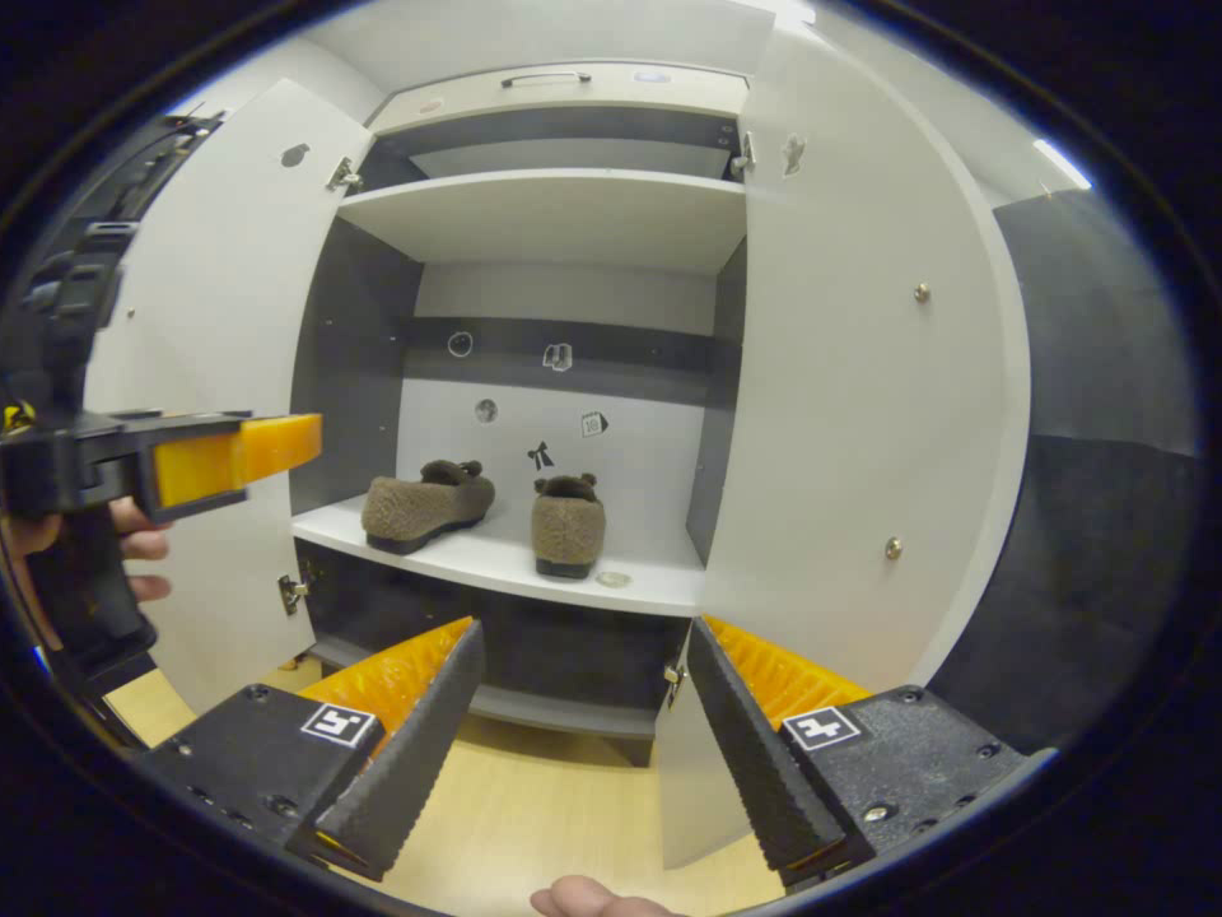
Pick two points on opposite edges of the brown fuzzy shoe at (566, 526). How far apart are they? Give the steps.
Real size ≈ 7.3 cm
Opposite edges: (532, 526), (605, 526)
Size in pixels = 605 - 532 = 73 px
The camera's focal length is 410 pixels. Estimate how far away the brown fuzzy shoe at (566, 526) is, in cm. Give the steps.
Depth = focal length · real size / size in pixels = 410 · 7.3 / 73 = 41.0 cm
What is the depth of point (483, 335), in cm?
63.3
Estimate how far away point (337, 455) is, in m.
0.506
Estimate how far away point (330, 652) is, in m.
0.423
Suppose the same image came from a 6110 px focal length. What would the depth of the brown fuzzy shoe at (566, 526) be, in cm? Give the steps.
Depth = focal length · real size / size in pixels = 6110 · 7.3 / 73 = 611.0 cm
